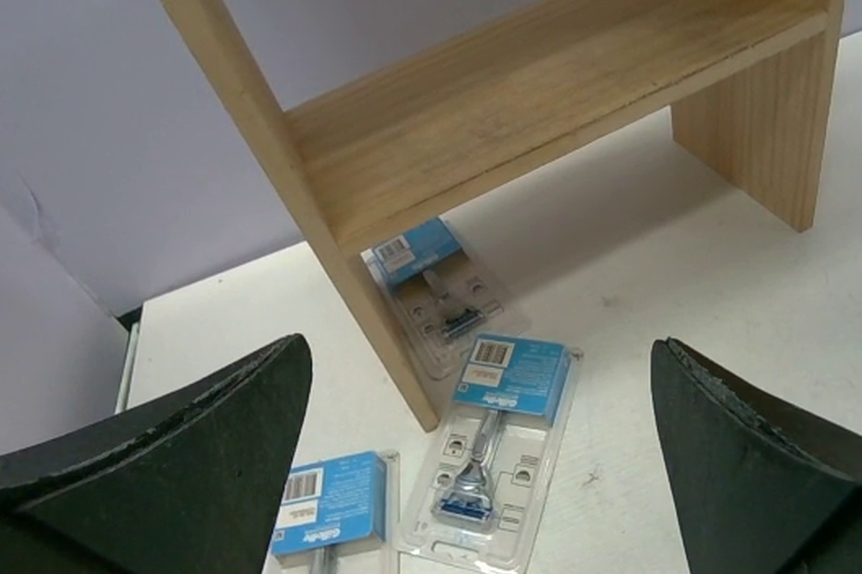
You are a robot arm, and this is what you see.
Sideways adjustment for the blue-carded blister pack located at (x=332, y=503)?
A: left 13 cm
B: right 13 cm
A
Determine the axial distance between the fingertips and the blue-carded blister pack located at (x=332, y=503).
A: 18 cm
B: 9 cm
B
